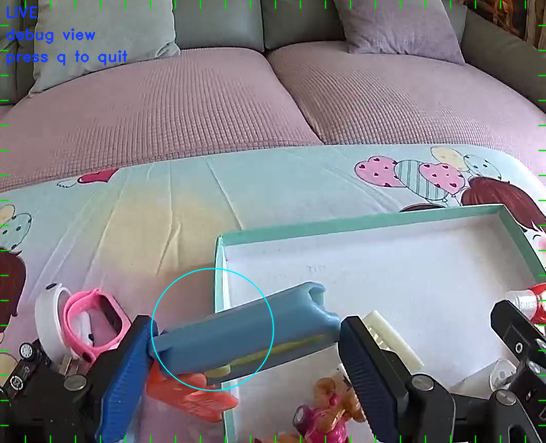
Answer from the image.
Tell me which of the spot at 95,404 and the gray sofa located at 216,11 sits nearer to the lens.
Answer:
Depth-wise, of the spot at 95,404 and the gray sofa located at 216,11, the nearer is the spot at 95,404.
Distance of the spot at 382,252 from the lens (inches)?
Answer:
Measured from the camera, the spot at 382,252 is 10.1 inches away.
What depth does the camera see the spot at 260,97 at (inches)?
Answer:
Measured from the camera, the spot at 260,97 is 19.5 inches away.
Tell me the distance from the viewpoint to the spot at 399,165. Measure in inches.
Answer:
The spot at 399,165 appears at a camera distance of 13.7 inches.
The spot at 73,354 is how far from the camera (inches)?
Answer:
The range from the camera to the spot at 73,354 is 6.6 inches.
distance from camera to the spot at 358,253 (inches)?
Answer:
In this image, the depth of the spot at 358,253 is roughly 10.0 inches.
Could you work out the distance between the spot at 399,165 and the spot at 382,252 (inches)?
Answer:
A straight line from the spot at 399,165 to the spot at 382,252 would be 5.6 inches long.
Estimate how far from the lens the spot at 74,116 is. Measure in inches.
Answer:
Along the camera's viewing axis, the spot at 74,116 is 17.8 inches out.
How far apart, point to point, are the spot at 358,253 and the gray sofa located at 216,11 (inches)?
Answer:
The distance of the spot at 358,253 from the gray sofa located at 216,11 is about 30.9 inches.
